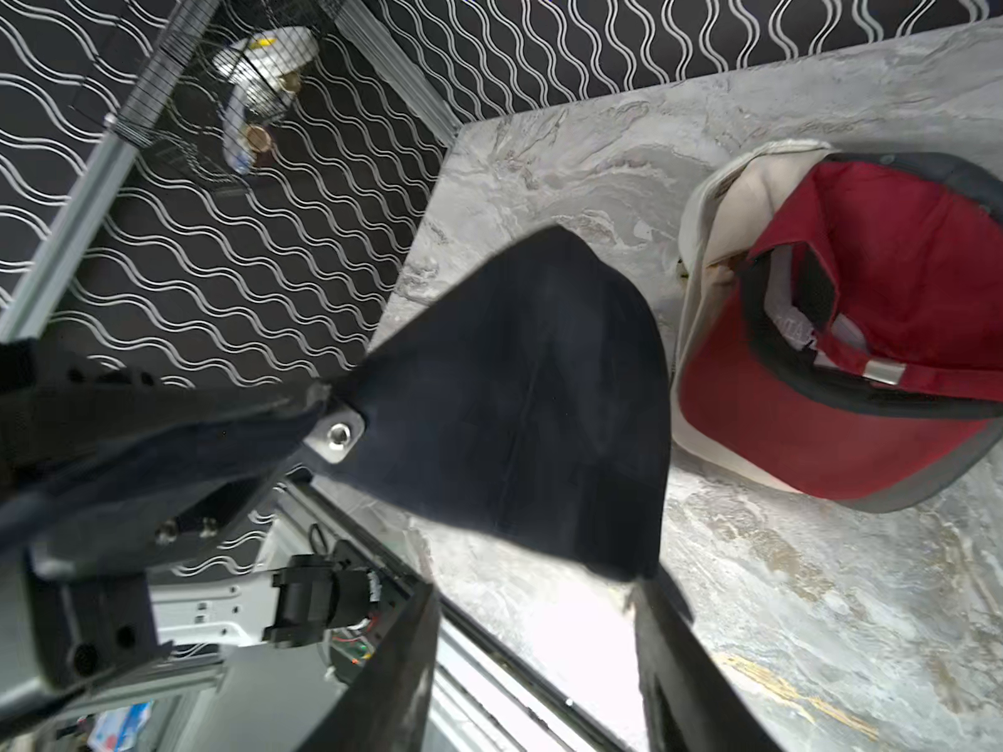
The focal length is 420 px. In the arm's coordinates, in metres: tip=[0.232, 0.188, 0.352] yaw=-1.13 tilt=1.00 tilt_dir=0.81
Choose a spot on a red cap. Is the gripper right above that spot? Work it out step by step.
Red cap: at (899, 313)
Spot straight below the gripper: (737, 588)
Gap right in the picture ≈ 0.153 m
Gap up in the picture ≈ 0.176 m
Picture right, in the arm's axes = (cos(yaw), sin(yaw)) = (cos(-1.13), sin(-1.13)) = (0.427, -0.904)
Picture up, in the arm's axes = (-sin(yaw), cos(yaw)) = (0.904, 0.427)
Move = gap right × picture right + gap up × picture up = 0.153 × (0.427, -0.904) + 0.176 × (0.904, 0.427) = (0.224, -0.063) m
Goal = tip + move = (0.232, 0.188) + (0.224, -0.063) = (0.456, 0.125) m
Distance to move = √(0.224² + (-0.063)²) = 0.233 m
Lined up (within 0.02 m)? 0.233 ≥ 0.02, so no
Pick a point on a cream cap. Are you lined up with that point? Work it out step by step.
Cream cap: at (732, 196)
Spot straight below the gripper: (737, 588)
Gap right in the picture ≈ 0.062 m
Gap up in the picture ≈ 0.274 m
Picture right, in the arm's axes = (cos(yaw), sin(yaw)) = (cos(-1.13), sin(-1.13)) = (0.427, -0.904)
Picture up, in the arm's axes = (-sin(yaw), cos(yaw)) = (0.904, 0.427)
Move = gap right × picture right + gap up × picture up = 0.062 × (0.427, -0.904) + 0.274 × (0.904, 0.427) = (0.274, 0.061) m
Goal = tip + move = (0.232, 0.188) + (0.274, 0.061) = (0.506, 0.249) m
Distance to move = √(0.274² + 0.061²) = 0.281 m
Lined up (within 0.02 m)? 0.281 ≥ 0.02, so no
